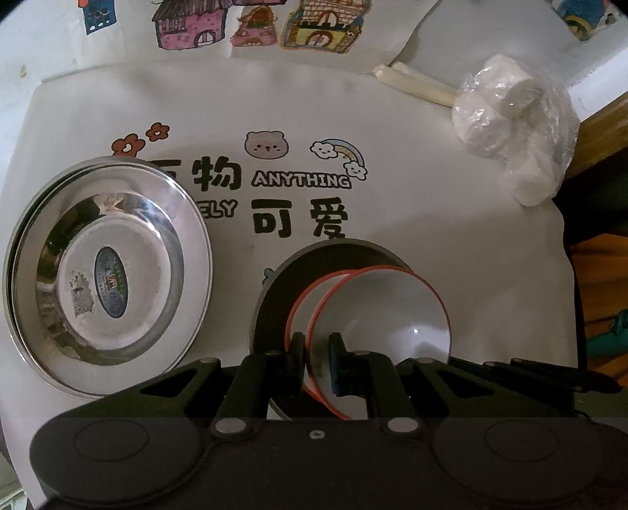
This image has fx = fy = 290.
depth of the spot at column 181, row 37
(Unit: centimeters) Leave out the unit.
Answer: 21.5
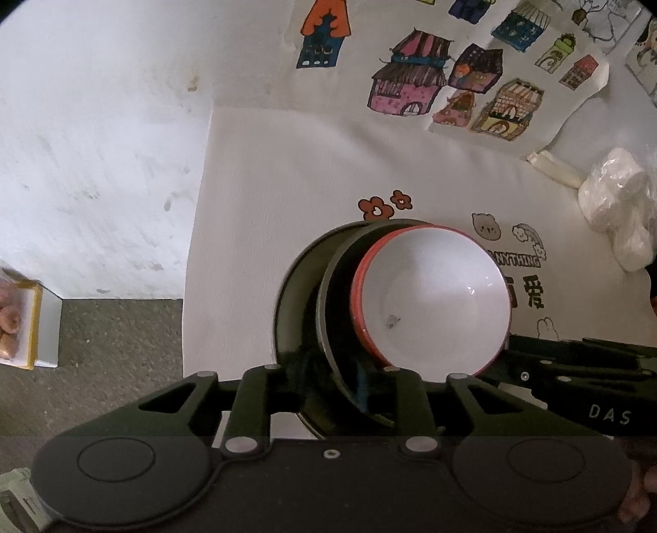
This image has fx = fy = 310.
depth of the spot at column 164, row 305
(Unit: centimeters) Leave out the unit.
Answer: 80.6
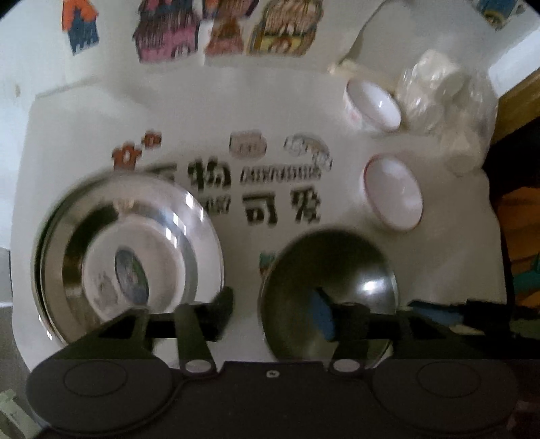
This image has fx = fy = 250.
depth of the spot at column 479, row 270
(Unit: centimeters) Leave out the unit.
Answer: 33.6
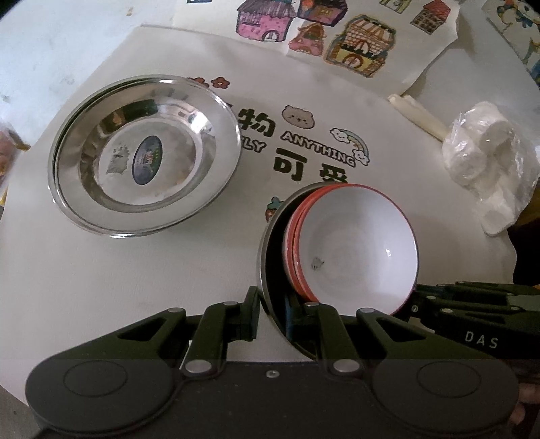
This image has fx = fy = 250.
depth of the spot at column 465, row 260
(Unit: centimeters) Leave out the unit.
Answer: 28.8
